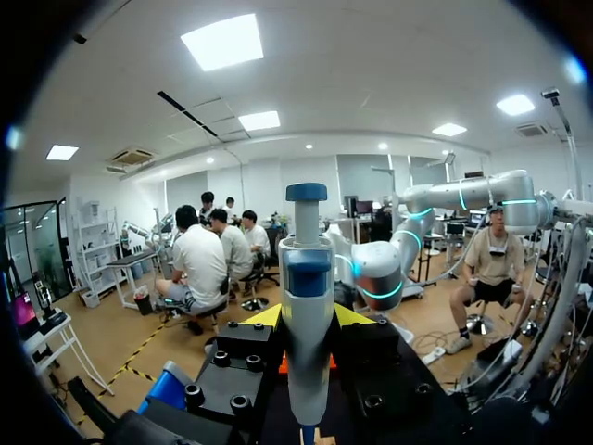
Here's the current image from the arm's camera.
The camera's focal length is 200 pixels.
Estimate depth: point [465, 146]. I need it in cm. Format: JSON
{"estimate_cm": 362.6}
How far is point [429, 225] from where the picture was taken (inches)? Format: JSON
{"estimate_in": 24.2}
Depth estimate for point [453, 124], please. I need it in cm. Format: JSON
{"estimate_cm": 249.9}
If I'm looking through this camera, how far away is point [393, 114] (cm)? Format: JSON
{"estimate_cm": 265.8}
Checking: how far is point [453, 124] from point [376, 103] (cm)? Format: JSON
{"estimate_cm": 174.8}
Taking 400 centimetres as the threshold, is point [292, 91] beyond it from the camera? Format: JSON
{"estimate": false}
